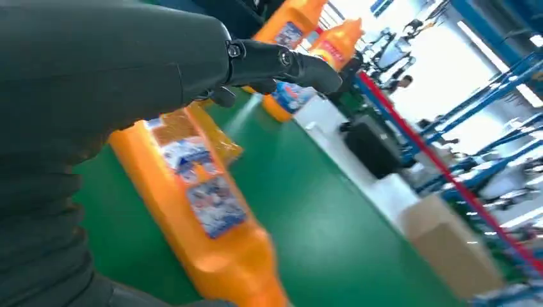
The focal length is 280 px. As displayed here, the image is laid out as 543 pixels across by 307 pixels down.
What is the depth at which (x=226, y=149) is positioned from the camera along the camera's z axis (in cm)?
39.9

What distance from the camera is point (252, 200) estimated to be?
400 millimetres
